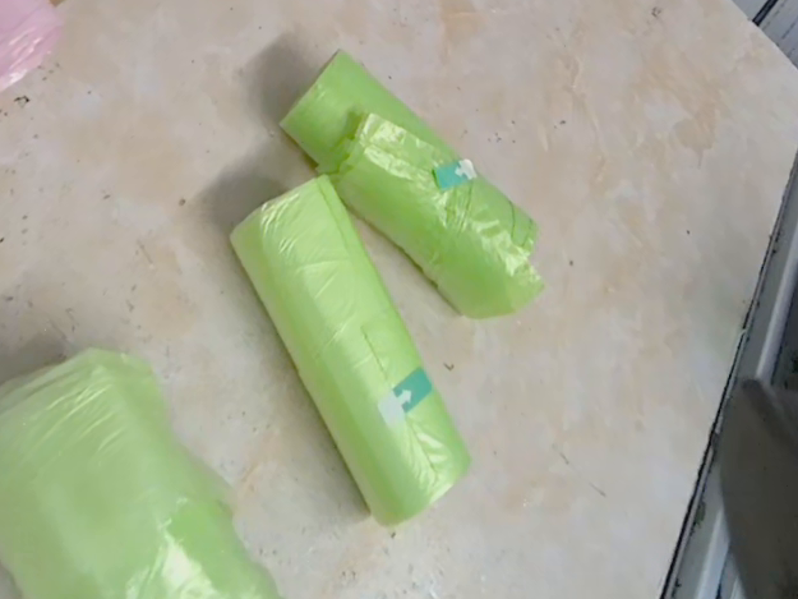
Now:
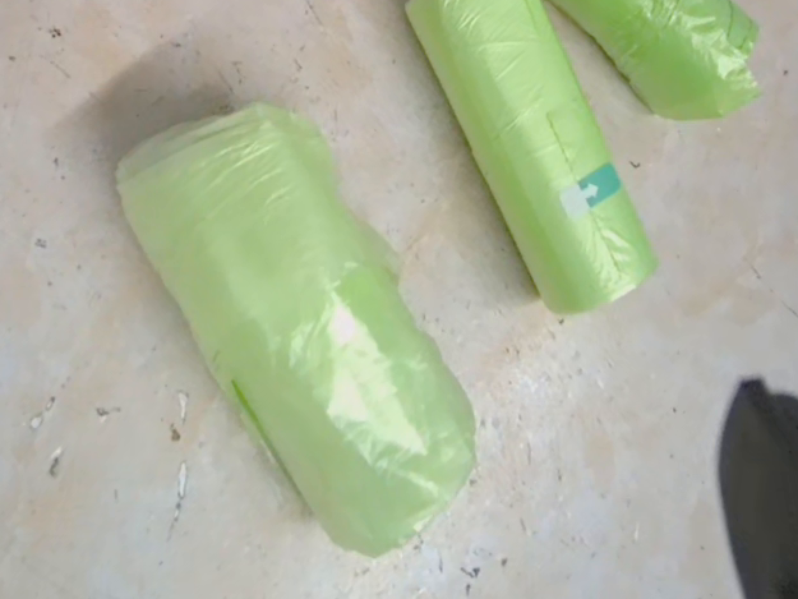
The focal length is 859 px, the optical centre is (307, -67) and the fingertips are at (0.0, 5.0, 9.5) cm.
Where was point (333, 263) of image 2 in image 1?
[165, 502]
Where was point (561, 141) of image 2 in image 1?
[375, 351]
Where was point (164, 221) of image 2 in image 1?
out of view
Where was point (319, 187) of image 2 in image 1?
[152, 426]
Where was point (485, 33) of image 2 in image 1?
[302, 256]
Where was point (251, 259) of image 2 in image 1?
[84, 511]
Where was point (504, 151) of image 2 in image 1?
[326, 367]
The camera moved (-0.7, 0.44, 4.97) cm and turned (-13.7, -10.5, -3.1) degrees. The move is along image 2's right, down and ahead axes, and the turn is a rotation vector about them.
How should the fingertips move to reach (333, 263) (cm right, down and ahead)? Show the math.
In image 1: (165, 502)
Lens distortion: small, but non-square pixels can throw off triangulation
Estimated depth ≈ 26.4 cm
Right of the camera ≈ 0.8 cm
Down from the camera ≈ 9.5 cm
Offset = (right, down, depth) − fingertips = (0.8, 9.5, 26.4) − (0.0, 5.0, 9.5) = (0.8, 4.5, 16.9) cm
Between the fingers? no
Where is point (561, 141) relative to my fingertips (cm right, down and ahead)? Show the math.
In image 1: (375, 351)
Lens distortion: small, but non-square pixels can throw off triangulation
Estimated depth ≈ 32.4 cm
Right of the camera ≈ 9.5 cm
Down from the camera ≈ 7.3 cm
Offset = (right, down, depth) − fingertips = (9.5, 7.3, 32.4) − (0.0, 5.0, 9.5) = (9.5, 2.3, 22.9) cm
Between the fingers? no
